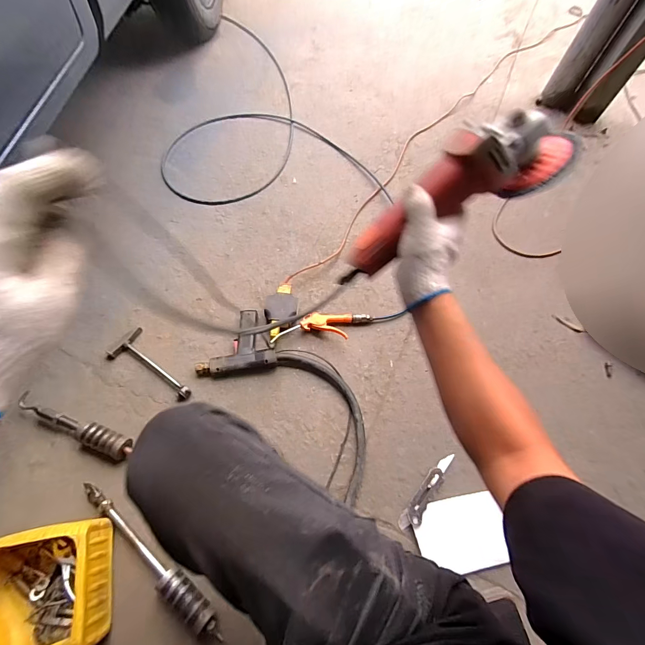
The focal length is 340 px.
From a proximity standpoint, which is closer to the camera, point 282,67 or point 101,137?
point 101,137

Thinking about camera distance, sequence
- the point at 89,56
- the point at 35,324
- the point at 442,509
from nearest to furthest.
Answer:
the point at 35,324 → the point at 442,509 → the point at 89,56

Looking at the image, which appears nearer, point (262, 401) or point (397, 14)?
point (262, 401)

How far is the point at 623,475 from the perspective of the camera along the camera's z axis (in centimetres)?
79.6

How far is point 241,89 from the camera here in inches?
55.17

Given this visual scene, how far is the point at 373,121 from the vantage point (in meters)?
1.35

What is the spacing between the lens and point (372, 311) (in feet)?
3.11

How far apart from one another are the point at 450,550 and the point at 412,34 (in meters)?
2.05

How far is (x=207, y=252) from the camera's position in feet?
3.34

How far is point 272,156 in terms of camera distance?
122.6cm

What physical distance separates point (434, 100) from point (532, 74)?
54.7 centimetres

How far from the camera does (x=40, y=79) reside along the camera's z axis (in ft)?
2.27

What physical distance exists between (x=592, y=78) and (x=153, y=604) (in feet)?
6.82

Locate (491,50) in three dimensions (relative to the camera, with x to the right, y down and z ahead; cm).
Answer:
(79.3, -127.9, 160.1)

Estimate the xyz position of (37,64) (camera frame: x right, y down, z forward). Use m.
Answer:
(-0.573, -0.519, 0.686)

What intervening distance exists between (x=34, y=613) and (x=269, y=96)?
1.67 meters

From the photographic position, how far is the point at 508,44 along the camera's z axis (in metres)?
1.67

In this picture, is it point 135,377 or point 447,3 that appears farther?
point 447,3

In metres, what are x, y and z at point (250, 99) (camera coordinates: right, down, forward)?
(-0.291, -0.901, 1.375)

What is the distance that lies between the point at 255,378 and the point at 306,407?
0.484ft

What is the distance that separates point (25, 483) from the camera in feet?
2.41

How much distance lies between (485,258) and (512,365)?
0.35 meters

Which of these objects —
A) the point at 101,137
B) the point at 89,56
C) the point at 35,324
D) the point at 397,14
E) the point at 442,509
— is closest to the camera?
the point at 35,324
